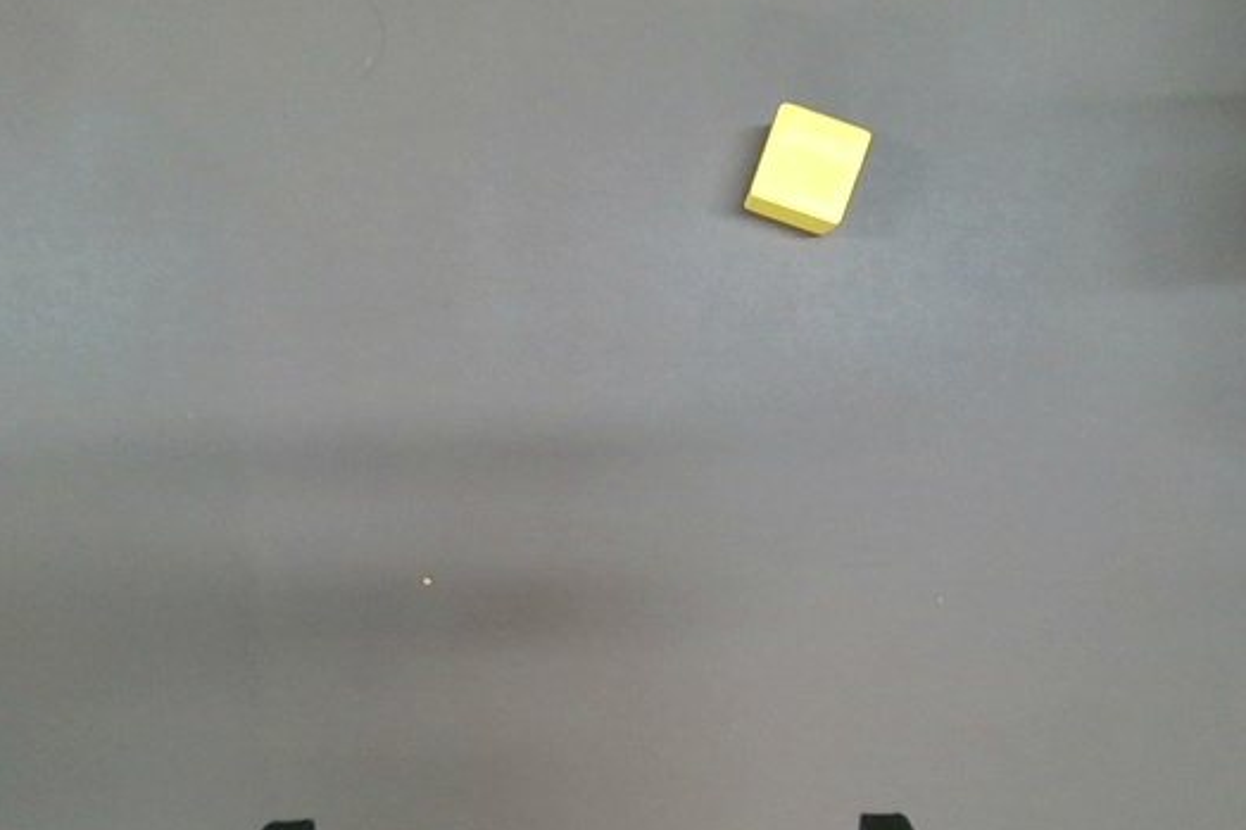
Q: Give me the width of the yellow block, please. Tell me briefly.
A: Something like 4.8 cm.
Q: Where along the depth axis is the yellow block, counting from the camera? Answer in a sentence.
A: It's about 47.5 cm away.
